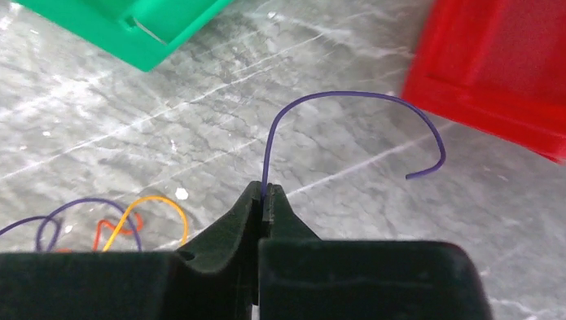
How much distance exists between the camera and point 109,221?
0.673 ft

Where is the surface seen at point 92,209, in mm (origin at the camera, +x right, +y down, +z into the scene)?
(-109, 28, 201)

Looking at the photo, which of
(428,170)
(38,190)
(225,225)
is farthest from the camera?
(428,170)

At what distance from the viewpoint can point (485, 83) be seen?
0.203 m

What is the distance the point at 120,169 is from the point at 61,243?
0.199 ft

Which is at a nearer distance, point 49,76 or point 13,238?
point 49,76

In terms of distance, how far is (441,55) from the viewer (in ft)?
0.514

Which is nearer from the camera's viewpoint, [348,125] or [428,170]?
[348,125]

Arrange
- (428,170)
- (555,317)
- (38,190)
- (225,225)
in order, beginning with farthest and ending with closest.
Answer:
1. (555,317)
2. (428,170)
3. (38,190)
4. (225,225)

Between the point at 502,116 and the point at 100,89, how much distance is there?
0.609ft

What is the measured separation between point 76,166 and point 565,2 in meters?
0.282

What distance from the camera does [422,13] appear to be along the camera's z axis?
183 mm

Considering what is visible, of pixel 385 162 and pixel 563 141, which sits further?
pixel 385 162

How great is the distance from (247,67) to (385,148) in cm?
9.5

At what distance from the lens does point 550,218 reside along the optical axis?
0.255m

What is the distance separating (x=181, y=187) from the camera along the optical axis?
0.666ft

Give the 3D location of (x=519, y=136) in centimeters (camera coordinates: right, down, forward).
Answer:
(9.5, -1.0, 14.1)

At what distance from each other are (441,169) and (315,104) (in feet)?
0.312

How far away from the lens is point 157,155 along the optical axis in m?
0.193

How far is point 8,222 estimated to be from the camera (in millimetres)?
197

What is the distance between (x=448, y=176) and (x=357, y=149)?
67 mm

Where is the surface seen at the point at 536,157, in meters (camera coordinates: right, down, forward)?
(0.166, -0.002, 0.231)

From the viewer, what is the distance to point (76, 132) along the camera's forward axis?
0.182 meters
